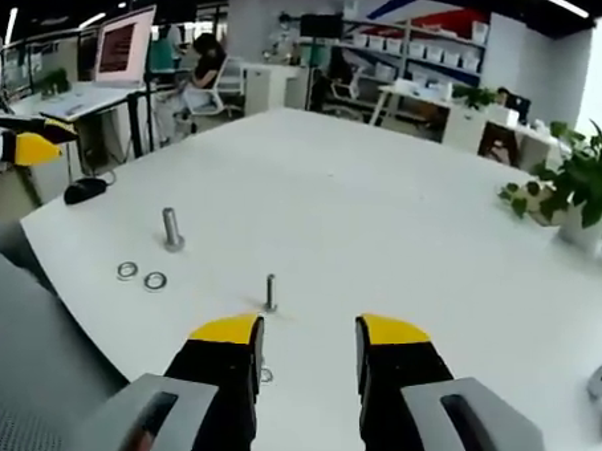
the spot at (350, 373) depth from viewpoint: 27 centimetres
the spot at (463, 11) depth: 339 centimetres
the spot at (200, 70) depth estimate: 231 centimetres
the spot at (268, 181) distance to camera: 61 centimetres
